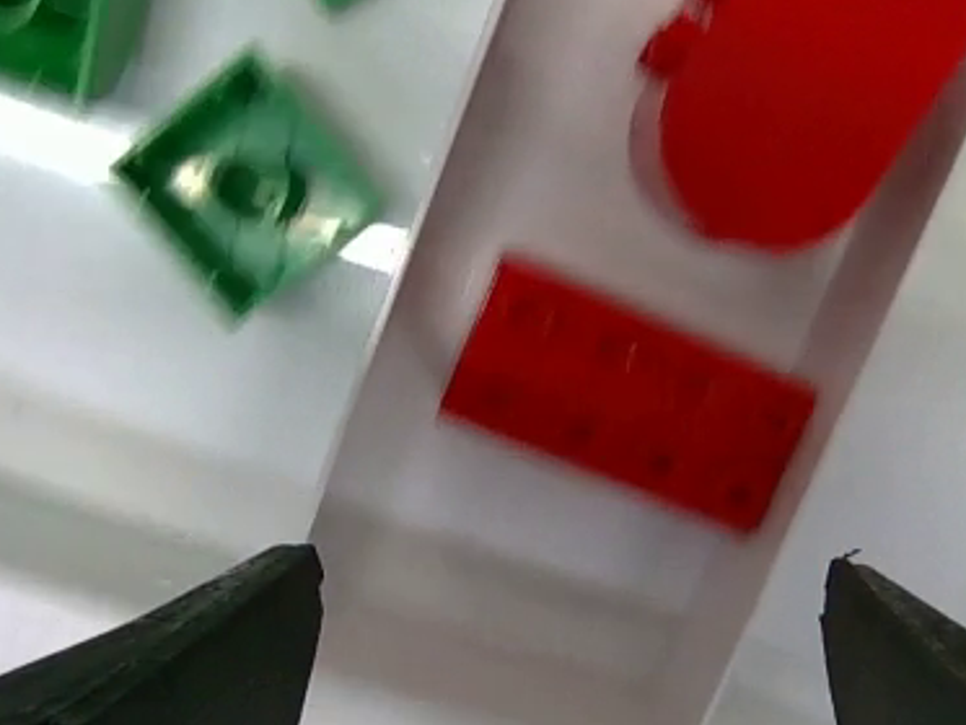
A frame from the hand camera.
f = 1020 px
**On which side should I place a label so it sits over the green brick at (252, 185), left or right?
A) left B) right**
A

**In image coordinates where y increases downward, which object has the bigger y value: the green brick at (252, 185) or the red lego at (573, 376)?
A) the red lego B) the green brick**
A

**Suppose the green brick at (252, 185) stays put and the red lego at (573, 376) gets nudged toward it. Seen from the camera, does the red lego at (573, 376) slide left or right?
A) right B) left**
B

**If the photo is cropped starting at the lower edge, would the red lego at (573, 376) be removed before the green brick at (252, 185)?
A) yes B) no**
A

